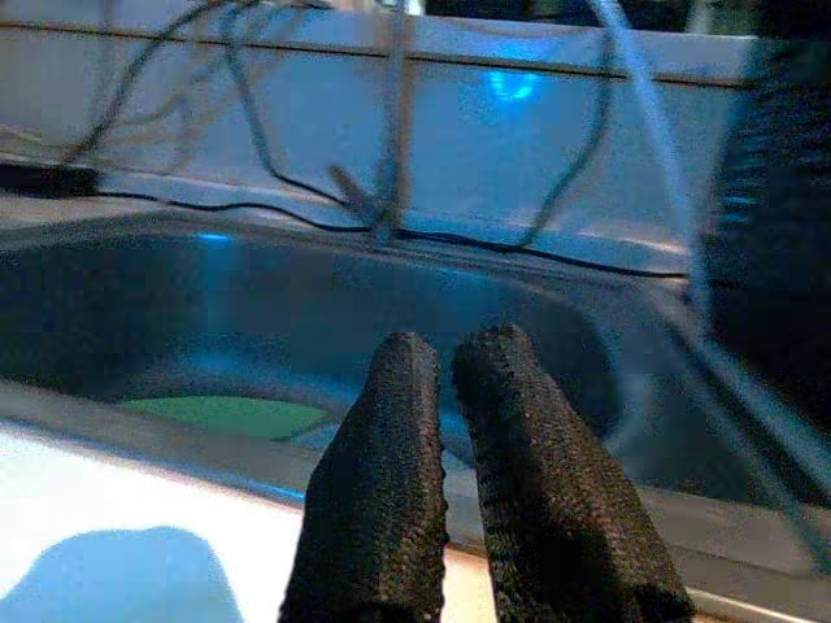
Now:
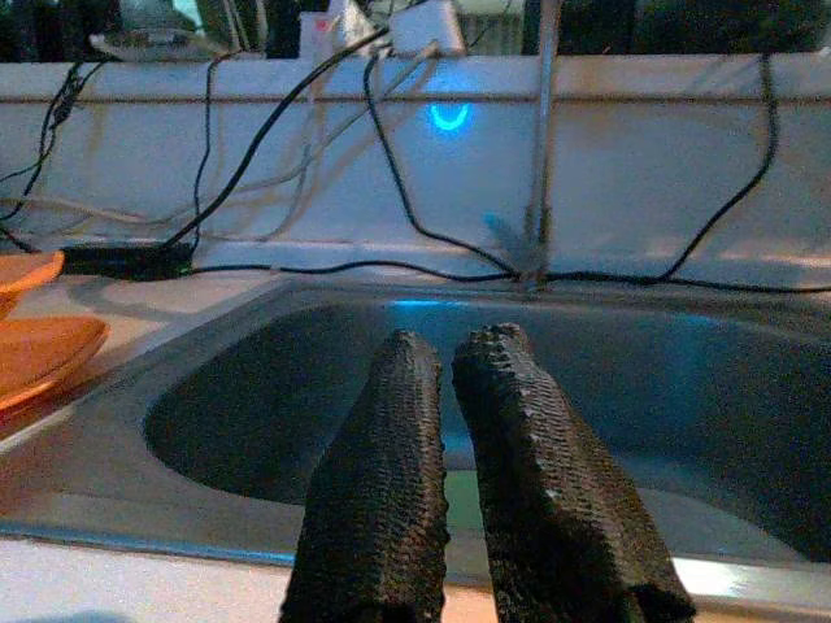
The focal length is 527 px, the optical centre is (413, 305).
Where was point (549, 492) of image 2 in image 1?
on the gripper
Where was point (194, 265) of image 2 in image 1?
[94, 189]
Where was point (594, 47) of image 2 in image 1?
[467, 8]
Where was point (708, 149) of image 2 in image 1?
[559, 120]
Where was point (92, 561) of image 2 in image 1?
out of view
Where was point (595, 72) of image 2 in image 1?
[450, 31]
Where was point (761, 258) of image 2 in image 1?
[611, 238]
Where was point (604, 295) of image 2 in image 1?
[439, 255]
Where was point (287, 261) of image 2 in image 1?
[174, 196]
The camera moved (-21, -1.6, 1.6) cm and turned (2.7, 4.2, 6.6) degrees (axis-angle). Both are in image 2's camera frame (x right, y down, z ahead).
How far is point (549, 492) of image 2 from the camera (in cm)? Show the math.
Same point in image 1: it moves with the camera, so can't triangulate
Estimated depth ≈ 6.1 cm
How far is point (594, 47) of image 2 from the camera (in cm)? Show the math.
Same point in image 1: (467, 8)
Lens distortion: small
With the camera's turn undone = (467, 8) rotated by (-2.7, -4.2, -6.6) degrees = (395, 39)
Shift in x = 395 − 594 = -199 px
Pixels from centre = 395 − 413 = -18 px
Depth = (focal length × move right − pixels from centre × move ahead) ÷ shift = (527 × (-21) − (-18) × 1.6) ÷ (-199) = (-11067 − (-28.8)) ÷ (-199) = -11038.2 ÷ (-199) = 55.5 cm
